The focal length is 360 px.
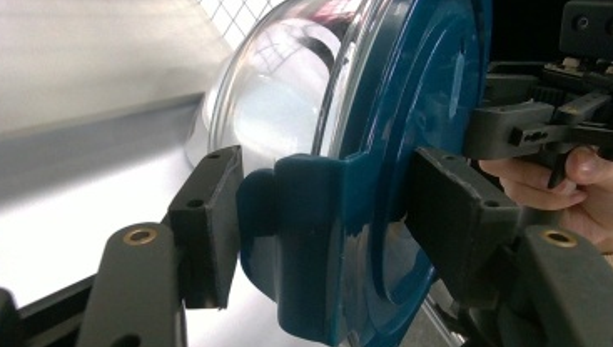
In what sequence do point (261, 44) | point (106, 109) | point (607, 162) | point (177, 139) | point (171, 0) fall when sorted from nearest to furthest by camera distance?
point (261, 44)
point (607, 162)
point (106, 109)
point (177, 139)
point (171, 0)

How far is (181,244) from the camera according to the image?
0.256ft

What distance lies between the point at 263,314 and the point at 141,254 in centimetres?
25.1

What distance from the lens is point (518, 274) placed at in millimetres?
70

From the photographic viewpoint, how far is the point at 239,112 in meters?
0.131

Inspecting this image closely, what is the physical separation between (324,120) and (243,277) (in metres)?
0.239

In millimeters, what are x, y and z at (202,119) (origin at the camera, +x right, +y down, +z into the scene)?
(-84, -44, 295)

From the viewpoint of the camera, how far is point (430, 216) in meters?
0.100

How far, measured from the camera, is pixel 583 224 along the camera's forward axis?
0.257 metres

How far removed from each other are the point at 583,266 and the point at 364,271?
54 millimetres

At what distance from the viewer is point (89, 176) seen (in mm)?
270

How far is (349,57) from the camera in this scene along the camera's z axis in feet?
0.313

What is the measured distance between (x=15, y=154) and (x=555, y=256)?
307 mm

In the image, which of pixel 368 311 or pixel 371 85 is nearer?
pixel 371 85

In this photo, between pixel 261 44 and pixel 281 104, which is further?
pixel 261 44

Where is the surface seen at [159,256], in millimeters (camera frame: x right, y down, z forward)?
(-28, 16, 67)

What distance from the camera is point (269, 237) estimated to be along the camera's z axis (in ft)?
0.347

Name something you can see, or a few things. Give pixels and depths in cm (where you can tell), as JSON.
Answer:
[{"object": "clear bowl", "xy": [284, 90]}, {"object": "teal clip", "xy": [316, 234], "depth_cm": 9.2}]
